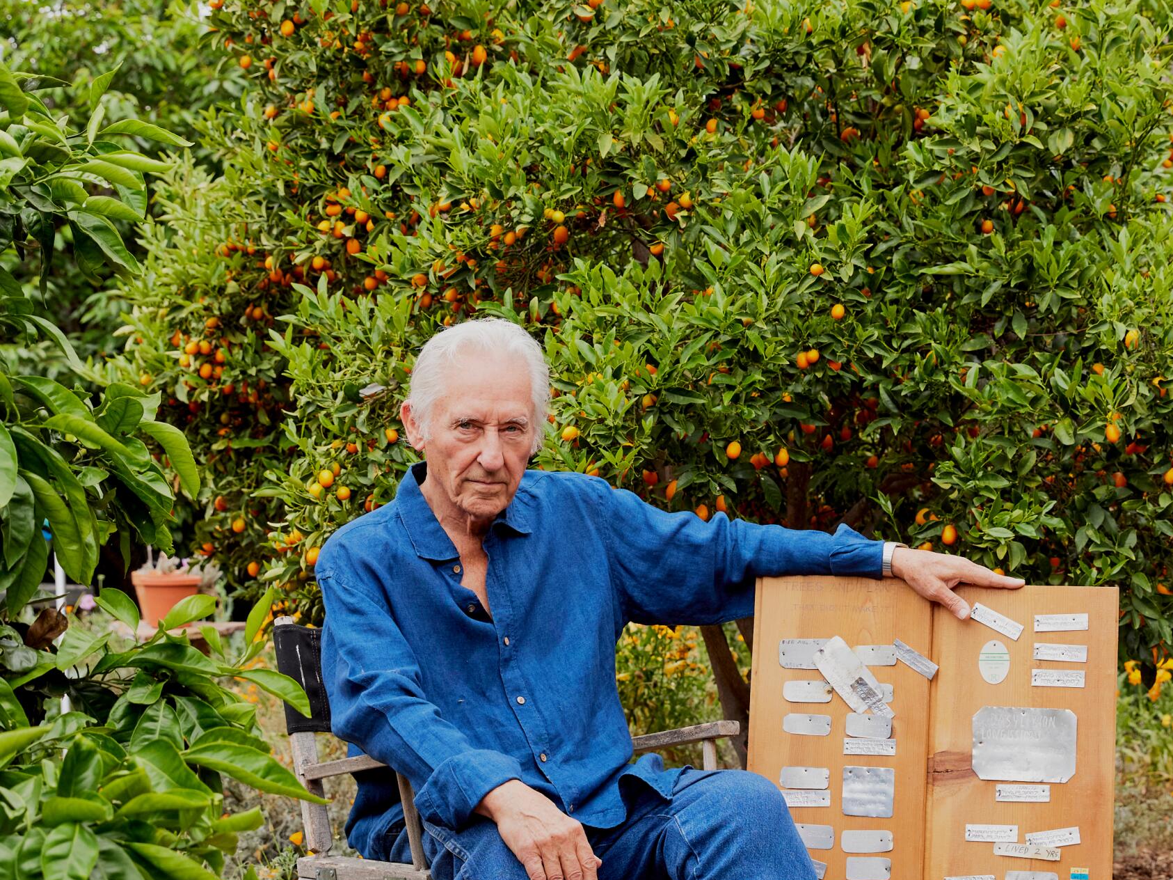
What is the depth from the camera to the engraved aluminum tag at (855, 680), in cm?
299.2
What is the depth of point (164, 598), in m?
7.49
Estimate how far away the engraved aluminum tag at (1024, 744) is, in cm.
293.2
